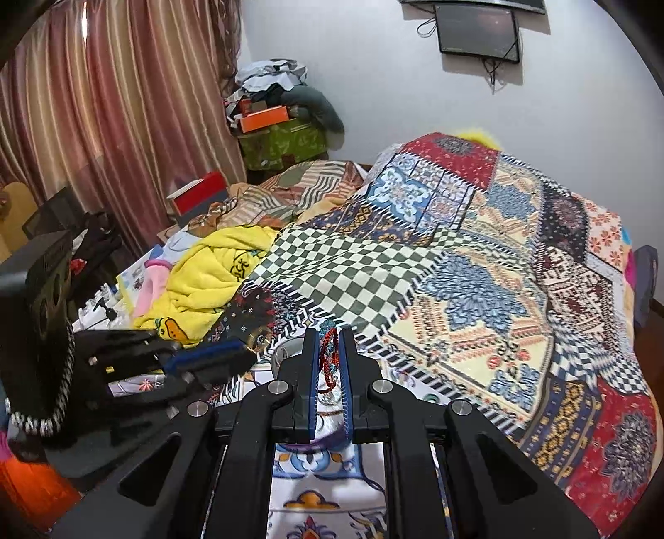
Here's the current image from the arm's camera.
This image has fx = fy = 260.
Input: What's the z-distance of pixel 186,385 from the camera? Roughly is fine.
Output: 0.11 m
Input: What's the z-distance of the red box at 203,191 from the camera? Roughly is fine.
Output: 1.06 m
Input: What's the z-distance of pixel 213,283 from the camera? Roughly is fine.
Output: 0.45 m
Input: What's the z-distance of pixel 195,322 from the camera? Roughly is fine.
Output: 0.41 m
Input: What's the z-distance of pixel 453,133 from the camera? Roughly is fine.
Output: 1.09 m
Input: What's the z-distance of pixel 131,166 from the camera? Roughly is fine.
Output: 1.17 m
